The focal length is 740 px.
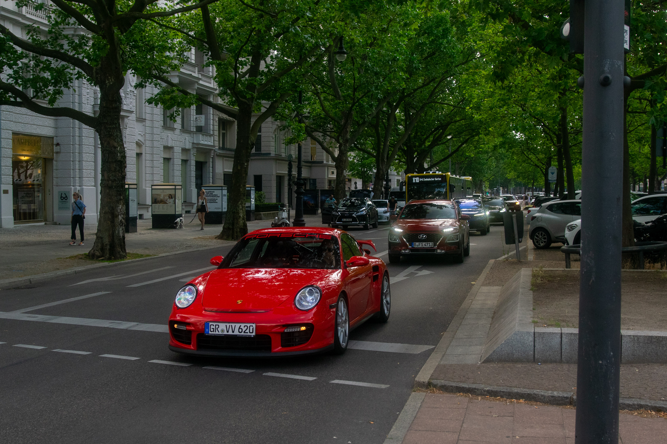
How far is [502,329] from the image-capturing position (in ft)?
25.9

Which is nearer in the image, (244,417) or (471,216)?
(244,417)

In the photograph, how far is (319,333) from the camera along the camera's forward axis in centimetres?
728

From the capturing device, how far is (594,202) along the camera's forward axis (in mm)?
3123

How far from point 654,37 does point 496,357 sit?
6.28 metres

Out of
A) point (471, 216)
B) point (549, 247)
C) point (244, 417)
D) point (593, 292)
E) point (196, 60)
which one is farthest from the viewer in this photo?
point (196, 60)

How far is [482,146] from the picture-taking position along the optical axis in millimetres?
64749

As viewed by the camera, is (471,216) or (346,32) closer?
(346,32)

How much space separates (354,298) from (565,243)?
46.7 feet

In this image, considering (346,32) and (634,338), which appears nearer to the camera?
(634,338)

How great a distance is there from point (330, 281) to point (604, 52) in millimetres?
4986

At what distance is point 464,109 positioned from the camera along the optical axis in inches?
2096

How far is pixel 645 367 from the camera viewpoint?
670 cm

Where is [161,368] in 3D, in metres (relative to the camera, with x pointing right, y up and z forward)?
(-1.66, -1.42, 7.09)

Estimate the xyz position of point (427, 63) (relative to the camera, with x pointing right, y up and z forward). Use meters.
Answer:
(5.23, 8.84, 41.91)

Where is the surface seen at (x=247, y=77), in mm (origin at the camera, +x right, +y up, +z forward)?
(-2788, 4659, 24018)

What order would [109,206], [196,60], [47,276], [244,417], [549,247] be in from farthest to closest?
[196,60] > [549,247] > [109,206] > [47,276] > [244,417]

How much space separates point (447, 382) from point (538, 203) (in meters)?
37.6

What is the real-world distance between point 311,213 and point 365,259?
51330 mm

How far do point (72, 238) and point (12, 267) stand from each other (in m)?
6.62

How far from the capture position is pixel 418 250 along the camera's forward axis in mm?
17787

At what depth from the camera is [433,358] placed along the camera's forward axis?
7574 mm

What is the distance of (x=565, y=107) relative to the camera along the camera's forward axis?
26771 mm
